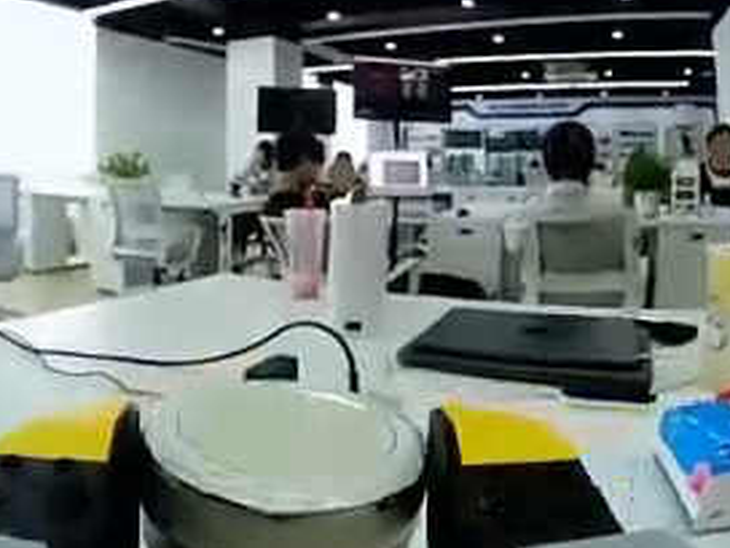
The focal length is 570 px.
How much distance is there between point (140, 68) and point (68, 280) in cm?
279.9

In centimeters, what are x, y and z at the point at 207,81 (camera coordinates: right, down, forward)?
(-183.0, -223.8, 619.4)

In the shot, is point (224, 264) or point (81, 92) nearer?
point (224, 264)

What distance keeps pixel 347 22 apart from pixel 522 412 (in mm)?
5676

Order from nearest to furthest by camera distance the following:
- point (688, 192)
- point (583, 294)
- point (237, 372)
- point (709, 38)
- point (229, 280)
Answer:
point (237, 372)
point (229, 280)
point (583, 294)
point (688, 192)
point (709, 38)

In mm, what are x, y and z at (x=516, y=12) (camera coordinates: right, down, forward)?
(1511, -2380, 4821)

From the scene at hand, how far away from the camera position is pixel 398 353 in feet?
2.586

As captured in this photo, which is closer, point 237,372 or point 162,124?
point 237,372

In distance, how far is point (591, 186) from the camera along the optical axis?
2.088 meters

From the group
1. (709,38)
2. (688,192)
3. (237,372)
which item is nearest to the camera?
(237,372)

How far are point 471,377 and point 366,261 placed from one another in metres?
0.291

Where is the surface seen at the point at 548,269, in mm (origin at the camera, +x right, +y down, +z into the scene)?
(749, 7, 2236)

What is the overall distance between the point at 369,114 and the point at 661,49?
4072 millimetres

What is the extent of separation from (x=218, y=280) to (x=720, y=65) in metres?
5.349

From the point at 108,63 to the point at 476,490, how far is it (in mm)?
6068

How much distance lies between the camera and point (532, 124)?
521.5 centimetres

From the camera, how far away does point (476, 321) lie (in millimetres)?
892

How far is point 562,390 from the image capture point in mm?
667

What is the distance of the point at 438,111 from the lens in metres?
3.161

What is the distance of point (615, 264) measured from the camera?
84.89 inches

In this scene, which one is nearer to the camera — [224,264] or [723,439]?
[723,439]

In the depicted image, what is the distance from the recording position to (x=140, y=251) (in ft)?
10.988

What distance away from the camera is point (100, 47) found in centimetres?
499.2
